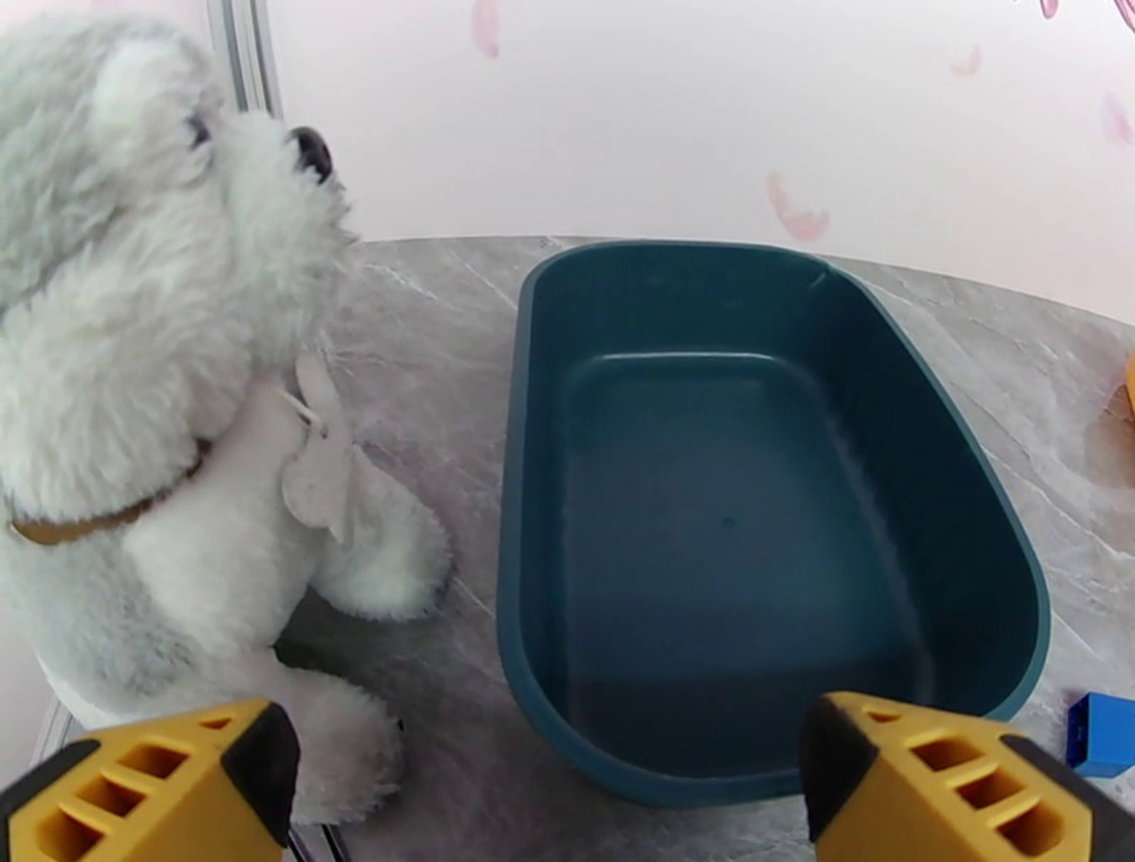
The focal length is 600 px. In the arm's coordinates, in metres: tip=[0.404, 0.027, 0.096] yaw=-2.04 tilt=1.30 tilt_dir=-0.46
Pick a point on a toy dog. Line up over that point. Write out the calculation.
Toy dog: at (156, 370)
Spot straight below the gripper: (566, 826)
Error right in the image ≈ -0.064 m
Error up in the image ≈ 0.034 m
Image right, in the arm's axes = (cos(yaw), sin(yaw)) = (cos(-2.04), sin(-2.04)) = (-0.452, -0.892)
Image up, in the arm's axes = (-sin(yaw), cos(yaw)) = (0.892, -0.452)
Move = error right × image right + error up × image up = -0.064 × (-0.452, -0.892) + 0.034 × (0.892, -0.452) = (0.059, 0.042) m
Goal = tip + move = (0.404, 0.027) + (0.059, 0.042) = (0.463, 0.069) m
Length of the move = √(0.059² + 0.042²) = 0.072 m
Already lined up (within 0.02 m)? 0.072 ≥ 0.02, so no
